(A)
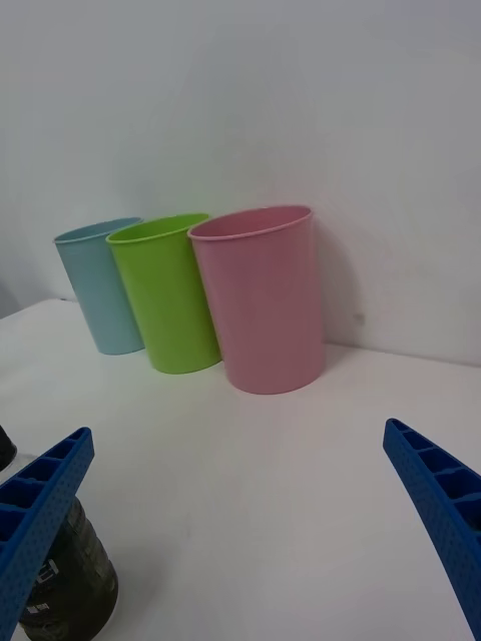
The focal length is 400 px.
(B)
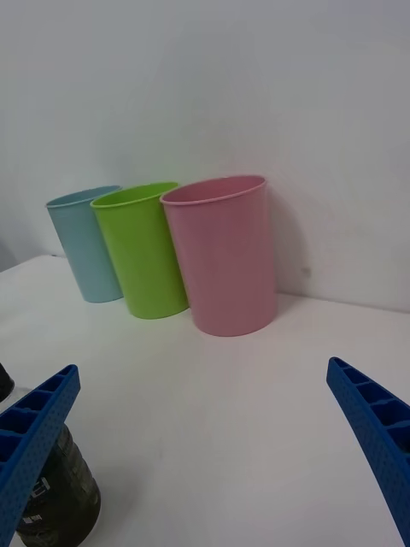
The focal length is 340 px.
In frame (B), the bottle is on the left.
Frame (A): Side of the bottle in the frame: left.
